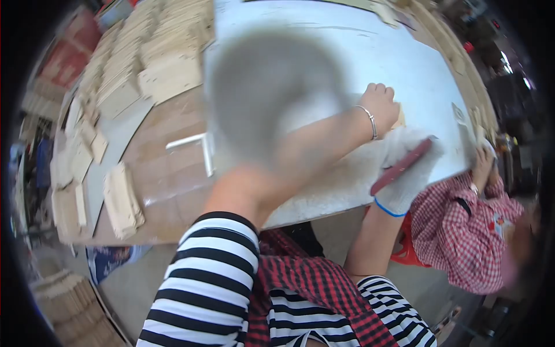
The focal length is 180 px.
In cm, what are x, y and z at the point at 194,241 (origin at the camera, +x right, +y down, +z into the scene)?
(-7.4, 4.9, 13.3)

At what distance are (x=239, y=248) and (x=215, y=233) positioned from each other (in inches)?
0.97

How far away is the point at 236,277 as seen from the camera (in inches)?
4.72

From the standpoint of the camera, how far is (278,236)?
0.379 m

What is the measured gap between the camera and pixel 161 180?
0.276m

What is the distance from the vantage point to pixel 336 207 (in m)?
0.310

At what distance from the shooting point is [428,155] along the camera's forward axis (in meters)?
0.136

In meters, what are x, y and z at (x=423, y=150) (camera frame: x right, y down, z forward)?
(0.141, -0.033, 0.134)

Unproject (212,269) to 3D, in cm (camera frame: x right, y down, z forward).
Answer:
(-5.1, 6.3, 11.3)

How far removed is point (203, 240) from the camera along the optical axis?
0.441 feet

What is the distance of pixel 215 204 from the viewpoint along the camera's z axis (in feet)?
0.552

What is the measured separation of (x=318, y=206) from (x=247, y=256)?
19.3 centimetres

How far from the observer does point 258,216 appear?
19.1cm

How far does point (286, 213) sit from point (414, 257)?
2.456 feet

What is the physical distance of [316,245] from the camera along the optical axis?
0.413 metres
